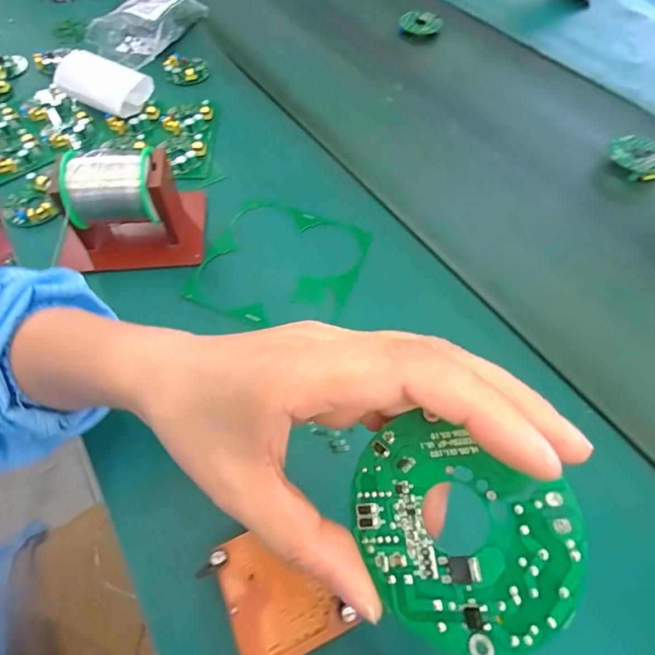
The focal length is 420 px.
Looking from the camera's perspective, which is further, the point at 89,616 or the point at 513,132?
the point at 513,132

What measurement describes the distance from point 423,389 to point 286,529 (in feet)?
0.212

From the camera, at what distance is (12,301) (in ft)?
0.774

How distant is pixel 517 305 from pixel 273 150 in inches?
12.55

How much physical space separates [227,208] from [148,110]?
181 millimetres

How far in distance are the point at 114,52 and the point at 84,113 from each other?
15.9 cm

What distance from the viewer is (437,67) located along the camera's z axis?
1.952 ft

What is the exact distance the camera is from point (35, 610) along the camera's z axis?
0.365m

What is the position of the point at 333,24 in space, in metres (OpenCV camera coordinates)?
(0.010, -0.502, 0.651)

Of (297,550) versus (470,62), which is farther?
(470,62)

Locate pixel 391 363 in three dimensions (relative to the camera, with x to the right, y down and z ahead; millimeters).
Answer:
(16, 9, 116)

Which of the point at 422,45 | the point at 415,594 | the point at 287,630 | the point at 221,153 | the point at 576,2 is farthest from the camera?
the point at 576,2

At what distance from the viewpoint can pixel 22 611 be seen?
0.367 meters

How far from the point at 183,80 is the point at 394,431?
58.0cm

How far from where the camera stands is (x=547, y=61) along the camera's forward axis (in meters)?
0.615

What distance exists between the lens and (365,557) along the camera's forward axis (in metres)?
0.145

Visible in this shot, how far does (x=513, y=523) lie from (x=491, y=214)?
39.9 centimetres

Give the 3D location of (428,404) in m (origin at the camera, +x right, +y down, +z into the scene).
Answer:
(0.026, 0.019, 0.115)

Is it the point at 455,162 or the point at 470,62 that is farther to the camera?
the point at 470,62

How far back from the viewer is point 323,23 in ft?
2.132

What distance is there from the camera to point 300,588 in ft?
0.918

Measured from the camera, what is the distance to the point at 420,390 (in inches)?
4.51

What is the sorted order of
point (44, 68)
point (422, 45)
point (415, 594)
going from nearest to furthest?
point (415, 594) < point (44, 68) < point (422, 45)
